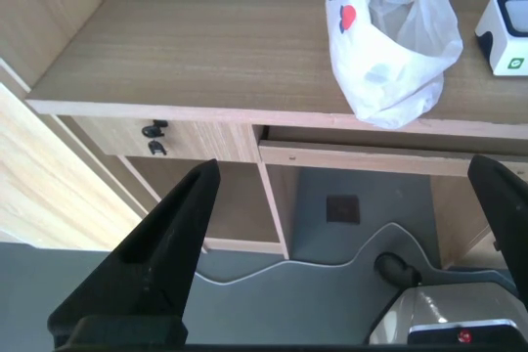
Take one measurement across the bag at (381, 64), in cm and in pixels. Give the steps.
Actual size ≈ 15.3 cm
Opposite edges: (332, 64), (451, 64)
Apparent size = 451 - 332 = 119 px
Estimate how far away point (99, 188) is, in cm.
67.9
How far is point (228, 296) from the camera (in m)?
1.010
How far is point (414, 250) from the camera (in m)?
1.076
